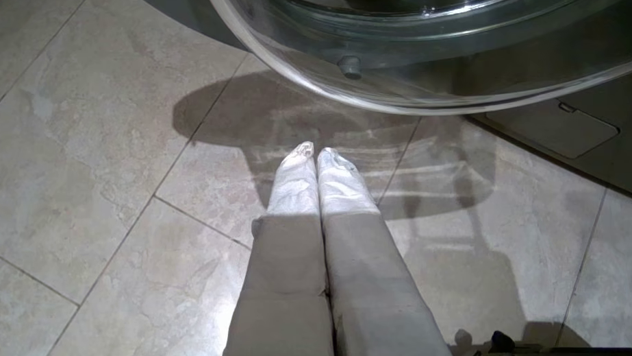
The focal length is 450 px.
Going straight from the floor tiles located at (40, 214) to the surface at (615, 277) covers 95.6 centimeters.
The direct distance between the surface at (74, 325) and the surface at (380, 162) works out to 56.7 centimeters.
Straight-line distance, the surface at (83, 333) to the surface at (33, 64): 50.8 centimeters.
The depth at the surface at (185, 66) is 82.3 centimeters.
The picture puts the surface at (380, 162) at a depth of 79.7 centimeters.
